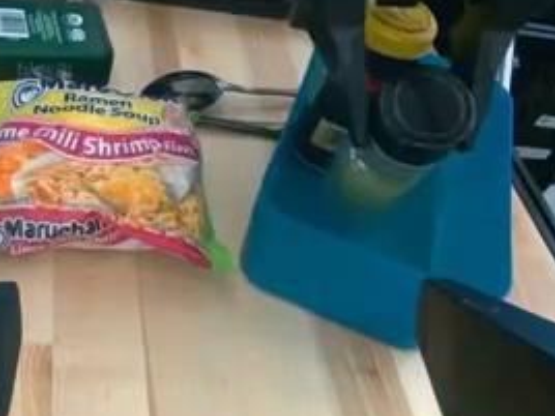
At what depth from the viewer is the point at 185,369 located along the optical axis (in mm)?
322

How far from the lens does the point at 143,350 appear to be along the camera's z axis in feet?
1.053

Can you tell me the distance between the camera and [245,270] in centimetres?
36.6

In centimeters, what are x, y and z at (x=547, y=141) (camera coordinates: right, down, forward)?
(26.2, -6.6, 70.8)

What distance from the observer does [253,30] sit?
1.746ft

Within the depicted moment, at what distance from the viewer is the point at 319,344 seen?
0.359 m

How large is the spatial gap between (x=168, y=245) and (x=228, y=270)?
5.0 centimetres

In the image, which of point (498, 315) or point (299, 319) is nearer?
point (498, 315)

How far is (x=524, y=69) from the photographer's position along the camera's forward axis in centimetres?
63.6

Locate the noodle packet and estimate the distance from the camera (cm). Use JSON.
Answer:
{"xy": [83, 189], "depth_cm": 32.1}

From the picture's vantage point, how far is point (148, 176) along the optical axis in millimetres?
342

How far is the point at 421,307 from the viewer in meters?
0.115

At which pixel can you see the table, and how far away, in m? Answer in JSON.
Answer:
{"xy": [187, 375], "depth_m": 0.320}

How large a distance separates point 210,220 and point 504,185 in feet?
0.548

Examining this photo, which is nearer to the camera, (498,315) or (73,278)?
(498,315)

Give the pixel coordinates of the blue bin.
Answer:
[394,239]

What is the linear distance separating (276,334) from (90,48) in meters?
0.208

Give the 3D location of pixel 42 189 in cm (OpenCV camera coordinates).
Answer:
(-11.4, -0.9, 31.2)

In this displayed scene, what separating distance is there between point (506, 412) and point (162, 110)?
311mm

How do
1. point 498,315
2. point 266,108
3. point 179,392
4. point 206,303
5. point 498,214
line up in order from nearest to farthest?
point 498,315
point 179,392
point 206,303
point 498,214
point 266,108
